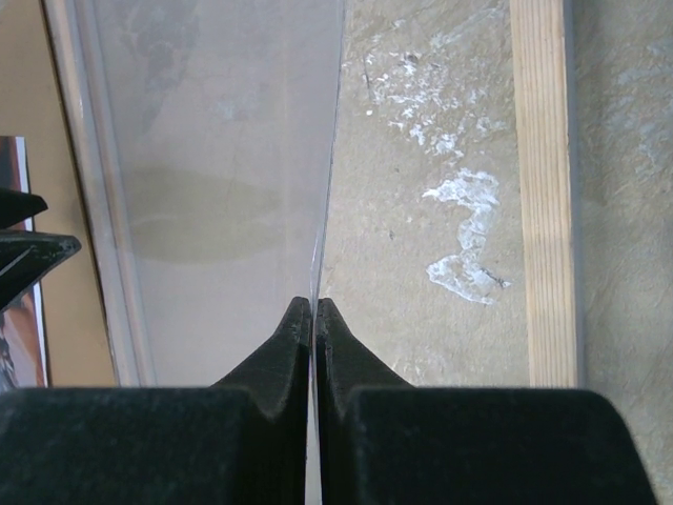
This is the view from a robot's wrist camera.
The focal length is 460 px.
how far the surface at 376,348 from the surface at 401,100
Measure in cm. -> 12.6 cm
What distance is there between the surface at 476,309 and the surface at 288,244 in cm? -> 11.3 cm
Which of the surface at 318,144 and the surface at 476,309 is at the greater distance from the camera? -> the surface at 318,144
Out of the surface at 401,100 and the surface at 226,58, which one is the farther away? -> the surface at 226,58
Say the depth of the surface at 376,348. Measure in cm. -> 24.4 cm
What depth does the camera see the surface at 288,244 at in cm? -> 26.7 cm
Need depth of the surface at 204,159 from the camera. Measure in cm. -> 29.6 cm
